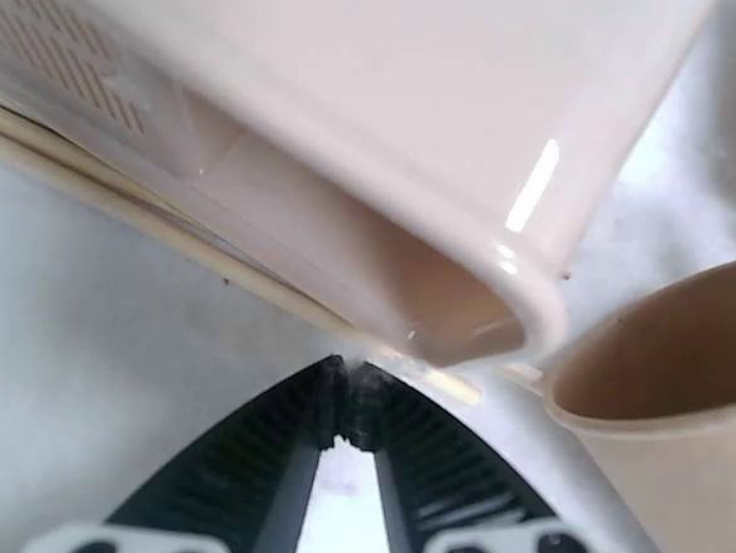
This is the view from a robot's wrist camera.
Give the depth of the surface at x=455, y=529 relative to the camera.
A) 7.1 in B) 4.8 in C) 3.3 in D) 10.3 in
C

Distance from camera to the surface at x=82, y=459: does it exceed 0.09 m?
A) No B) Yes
B

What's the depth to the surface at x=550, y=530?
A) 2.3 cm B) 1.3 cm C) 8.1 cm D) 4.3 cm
C

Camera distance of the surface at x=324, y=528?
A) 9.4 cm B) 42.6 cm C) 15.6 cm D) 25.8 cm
C

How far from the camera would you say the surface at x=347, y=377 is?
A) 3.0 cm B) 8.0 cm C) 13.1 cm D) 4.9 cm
C

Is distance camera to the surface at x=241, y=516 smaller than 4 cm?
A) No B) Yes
A

